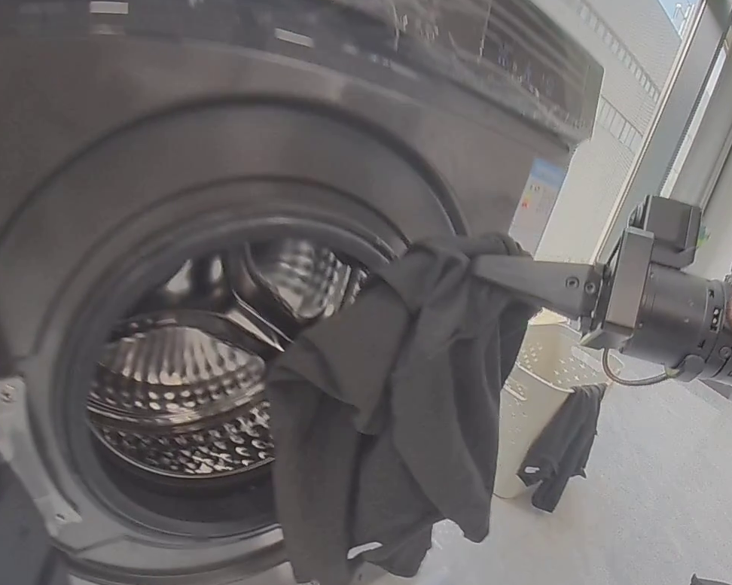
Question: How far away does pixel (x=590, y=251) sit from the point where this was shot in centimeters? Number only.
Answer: 183.2

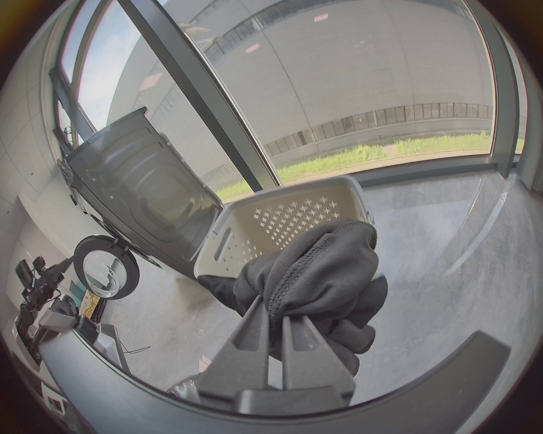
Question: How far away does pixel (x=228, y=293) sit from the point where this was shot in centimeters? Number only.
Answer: 26.0

